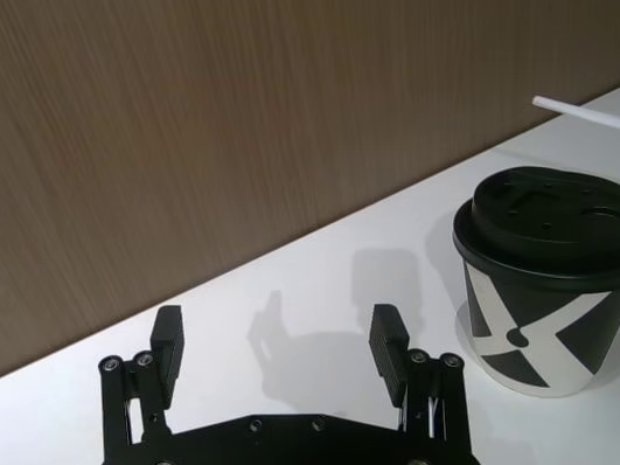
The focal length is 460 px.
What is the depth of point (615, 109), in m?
0.54
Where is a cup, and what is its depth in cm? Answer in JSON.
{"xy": [548, 280], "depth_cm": 20.0}
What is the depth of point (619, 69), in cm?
58.6
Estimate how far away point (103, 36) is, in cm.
30.8
